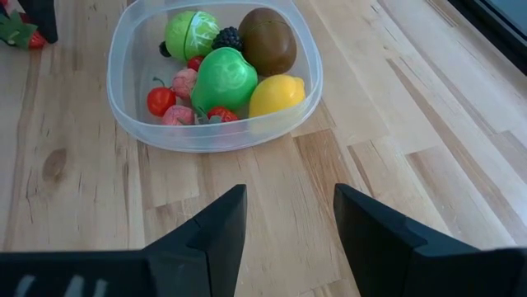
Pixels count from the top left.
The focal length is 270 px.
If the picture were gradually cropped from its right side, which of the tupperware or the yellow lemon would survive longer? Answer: the tupperware
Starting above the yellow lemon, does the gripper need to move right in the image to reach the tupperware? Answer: no
